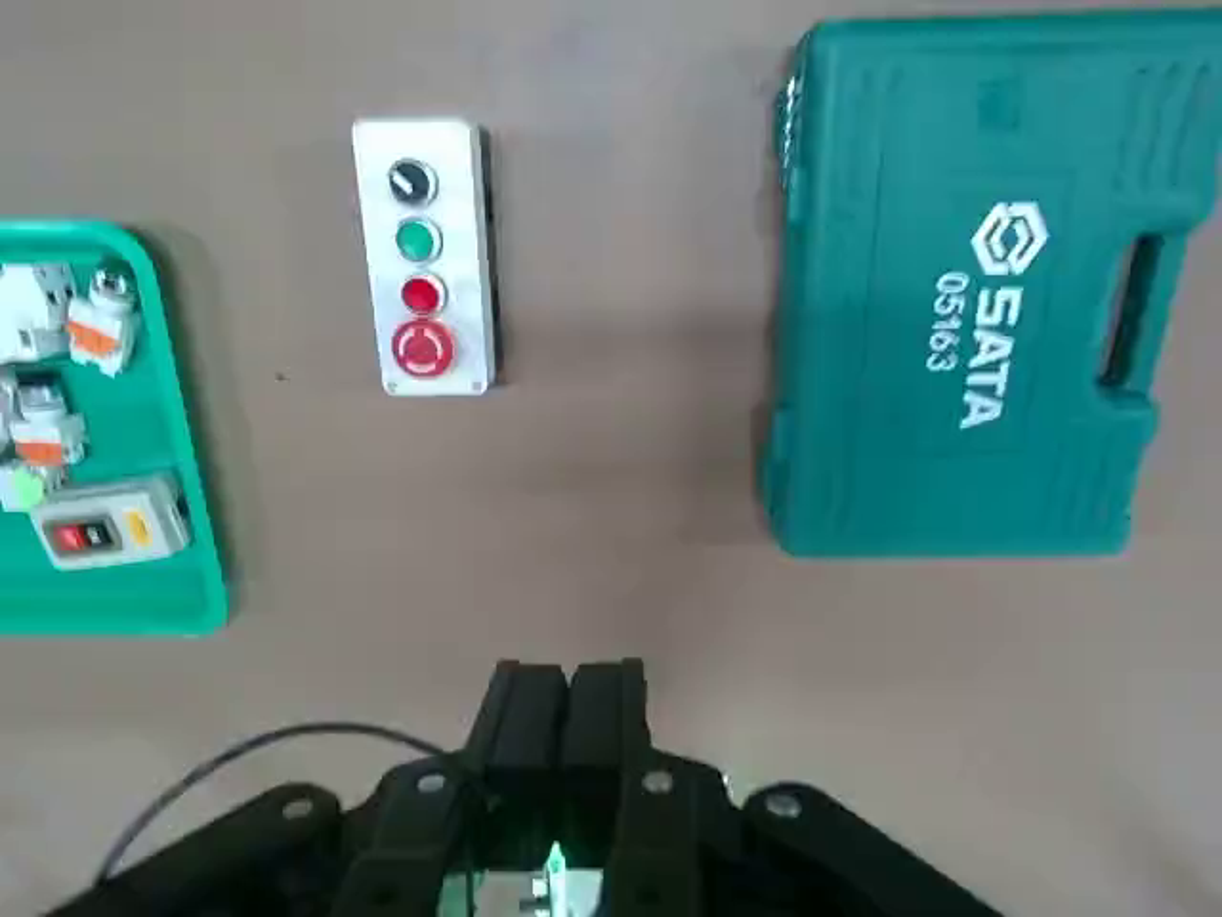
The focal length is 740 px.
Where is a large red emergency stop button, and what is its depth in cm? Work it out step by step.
Pixel: (424, 348)
Endpoints: (392, 347), (453, 347)
Apparent size = 453 - 392 = 61 px
True size ≈ 3.9 cm
Distance = focal length * true size / apparent size = 740 * 3.9 / 61 = 47.3 cm
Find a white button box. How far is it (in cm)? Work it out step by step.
Pixel: (396, 258)
Endpoints: (417, 119), (435, 396)
Apparent size = sqrt((435 - 417)^2 + (396 - 119)^2) = 278 px
True size ≈ 16.9 cm
Distance = focal length * true size / apparent size = 740 * 16.9 / 278 = 45.0 cm
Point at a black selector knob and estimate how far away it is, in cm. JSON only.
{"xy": [411, 182], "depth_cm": 43.7}
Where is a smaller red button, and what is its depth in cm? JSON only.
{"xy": [424, 295], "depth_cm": 46.3}
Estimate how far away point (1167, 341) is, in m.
0.540
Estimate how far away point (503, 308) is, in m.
0.541
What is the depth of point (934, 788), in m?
0.706
